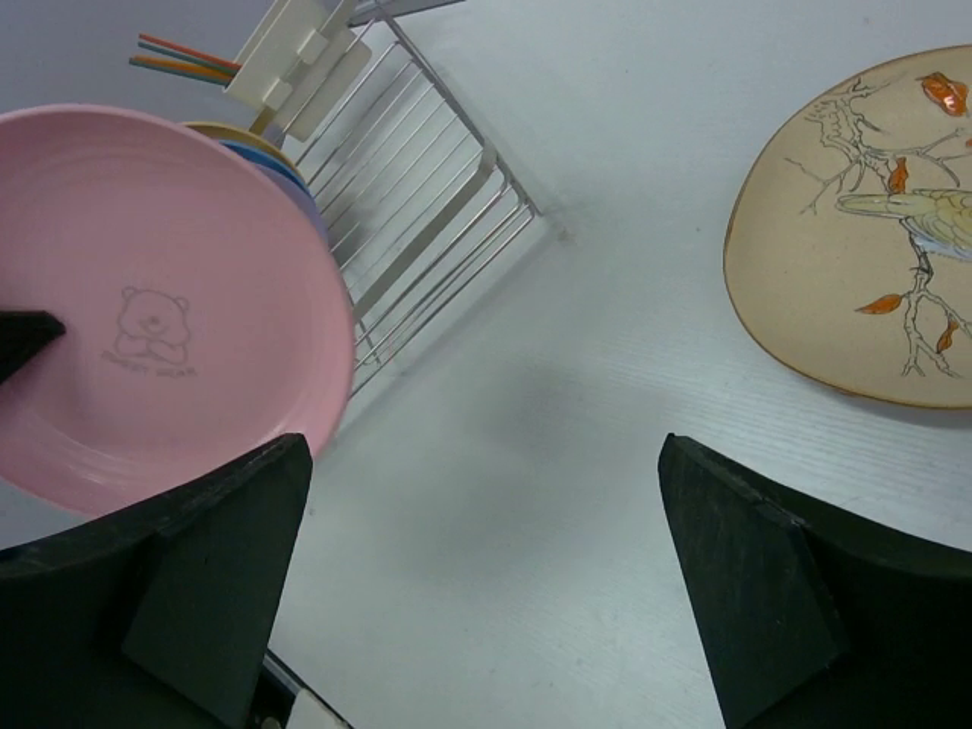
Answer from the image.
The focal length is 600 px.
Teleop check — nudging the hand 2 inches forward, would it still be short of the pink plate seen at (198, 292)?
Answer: yep
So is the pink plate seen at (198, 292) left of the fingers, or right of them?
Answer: left
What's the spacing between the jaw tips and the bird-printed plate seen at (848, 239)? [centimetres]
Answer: 29.6 centimetres
